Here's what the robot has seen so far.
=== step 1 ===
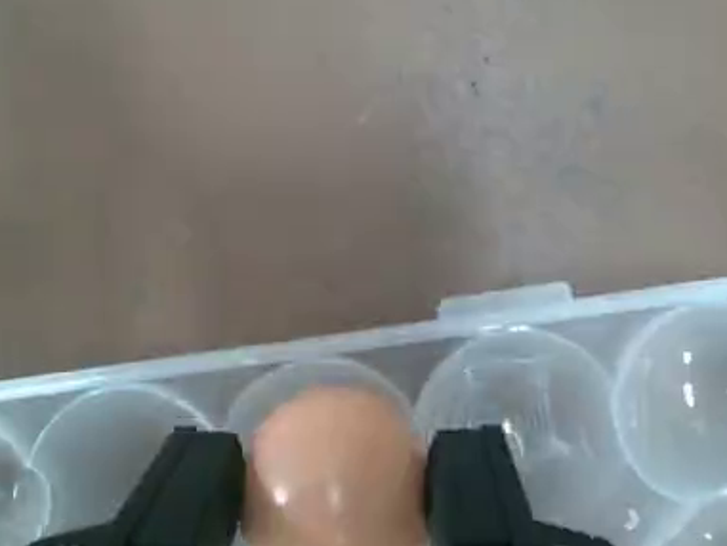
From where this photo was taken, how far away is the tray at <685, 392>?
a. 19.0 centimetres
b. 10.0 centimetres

a. 19.0 centimetres

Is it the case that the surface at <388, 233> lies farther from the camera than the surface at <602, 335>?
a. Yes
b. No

a. Yes

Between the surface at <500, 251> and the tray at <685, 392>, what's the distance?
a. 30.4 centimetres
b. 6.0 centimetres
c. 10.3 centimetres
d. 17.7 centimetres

b. 6.0 centimetres

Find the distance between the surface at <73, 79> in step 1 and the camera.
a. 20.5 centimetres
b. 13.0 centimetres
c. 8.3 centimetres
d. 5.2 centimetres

a. 20.5 centimetres

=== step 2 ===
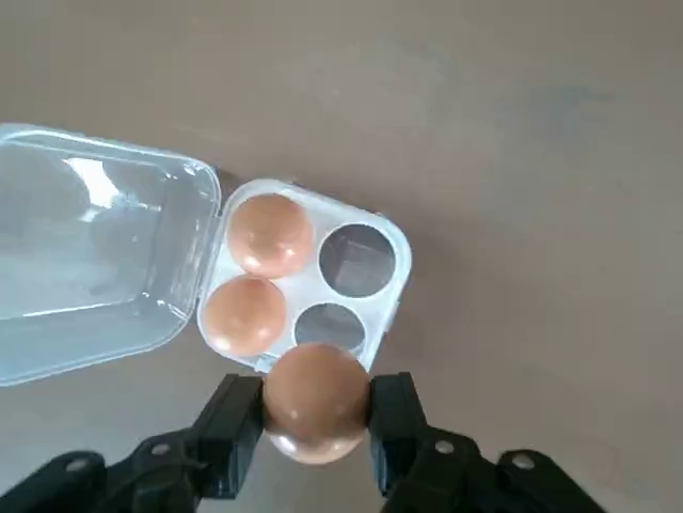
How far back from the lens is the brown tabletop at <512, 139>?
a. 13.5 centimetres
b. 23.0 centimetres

b. 23.0 centimetres

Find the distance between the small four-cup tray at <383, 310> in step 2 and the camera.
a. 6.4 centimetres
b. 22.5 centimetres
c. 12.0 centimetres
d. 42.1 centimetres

b. 22.5 centimetres

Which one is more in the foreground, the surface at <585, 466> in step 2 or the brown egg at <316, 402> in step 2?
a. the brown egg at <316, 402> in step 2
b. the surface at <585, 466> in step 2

a. the brown egg at <316, 402> in step 2

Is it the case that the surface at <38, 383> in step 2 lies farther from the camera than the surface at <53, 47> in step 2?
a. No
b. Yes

b. Yes

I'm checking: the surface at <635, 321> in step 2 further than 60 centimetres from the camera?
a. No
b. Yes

a. No

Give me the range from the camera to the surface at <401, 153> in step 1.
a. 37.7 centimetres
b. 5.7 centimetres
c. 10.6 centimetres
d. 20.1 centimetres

d. 20.1 centimetres

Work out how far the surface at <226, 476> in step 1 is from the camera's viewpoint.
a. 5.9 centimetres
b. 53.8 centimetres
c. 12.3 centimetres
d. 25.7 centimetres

c. 12.3 centimetres

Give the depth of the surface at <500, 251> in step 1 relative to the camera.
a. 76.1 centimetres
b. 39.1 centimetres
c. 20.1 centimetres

c. 20.1 centimetres

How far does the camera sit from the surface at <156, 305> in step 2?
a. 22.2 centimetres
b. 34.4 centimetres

a. 22.2 centimetres

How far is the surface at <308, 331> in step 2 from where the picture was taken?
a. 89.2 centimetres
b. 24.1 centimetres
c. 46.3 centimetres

b. 24.1 centimetres

